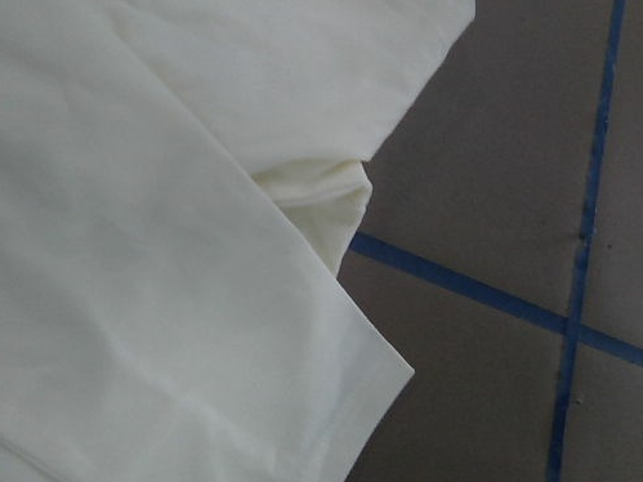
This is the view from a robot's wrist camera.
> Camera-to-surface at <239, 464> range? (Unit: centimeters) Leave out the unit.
22.9
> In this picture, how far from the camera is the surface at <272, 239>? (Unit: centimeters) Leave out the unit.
24.3
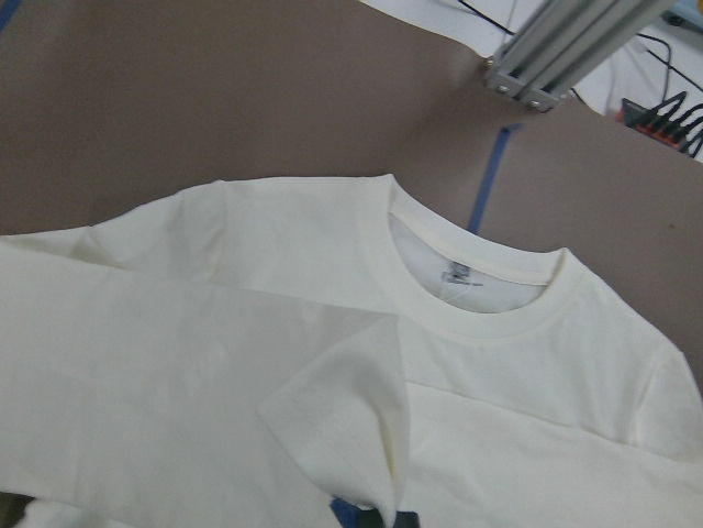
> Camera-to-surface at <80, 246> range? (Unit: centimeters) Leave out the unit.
35.6
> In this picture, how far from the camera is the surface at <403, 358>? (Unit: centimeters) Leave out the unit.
40.2
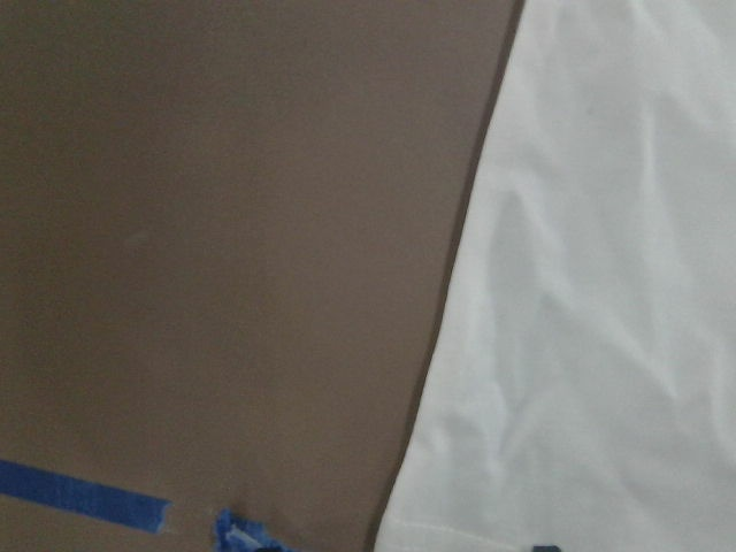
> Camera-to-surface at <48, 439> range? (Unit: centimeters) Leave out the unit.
16.0
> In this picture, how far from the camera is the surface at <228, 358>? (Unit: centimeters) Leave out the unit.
15.8
